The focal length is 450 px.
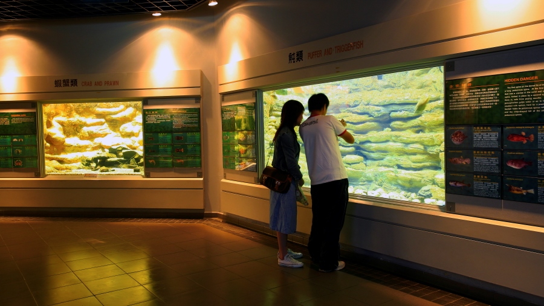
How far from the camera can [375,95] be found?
17.1 ft

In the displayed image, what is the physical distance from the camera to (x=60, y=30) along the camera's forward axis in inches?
342

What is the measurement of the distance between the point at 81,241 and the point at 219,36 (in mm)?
4112

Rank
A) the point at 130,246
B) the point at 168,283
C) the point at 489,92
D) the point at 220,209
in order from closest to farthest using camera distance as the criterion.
the point at 489,92
the point at 168,283
the point at 130,246
the point at 220,209

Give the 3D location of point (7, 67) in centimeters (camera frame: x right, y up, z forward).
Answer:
(-522, 169, 887)

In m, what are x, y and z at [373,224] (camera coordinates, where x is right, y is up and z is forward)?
(1.12, -0.79, 4.95)

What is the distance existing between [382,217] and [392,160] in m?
0.69

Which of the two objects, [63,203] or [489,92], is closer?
[489,92]

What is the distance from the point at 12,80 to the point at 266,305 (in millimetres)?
7343

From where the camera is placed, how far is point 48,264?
5.50 m

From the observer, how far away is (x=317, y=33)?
19.0ft

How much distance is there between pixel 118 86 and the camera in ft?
27.6

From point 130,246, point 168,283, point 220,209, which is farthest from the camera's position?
point 220,209

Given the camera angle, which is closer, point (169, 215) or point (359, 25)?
point (359, 25)

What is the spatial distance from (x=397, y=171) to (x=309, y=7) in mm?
2453

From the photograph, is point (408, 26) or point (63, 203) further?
point (63, 203)

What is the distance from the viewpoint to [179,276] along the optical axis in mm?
4906

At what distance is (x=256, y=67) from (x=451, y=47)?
332 cm

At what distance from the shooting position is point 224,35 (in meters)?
7.85

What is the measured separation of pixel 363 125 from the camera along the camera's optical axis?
5.40 meters

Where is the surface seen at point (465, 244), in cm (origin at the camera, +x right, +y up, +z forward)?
(174, -83, 405)

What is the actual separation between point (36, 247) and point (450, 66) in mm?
5855

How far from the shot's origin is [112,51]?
28.1 ft
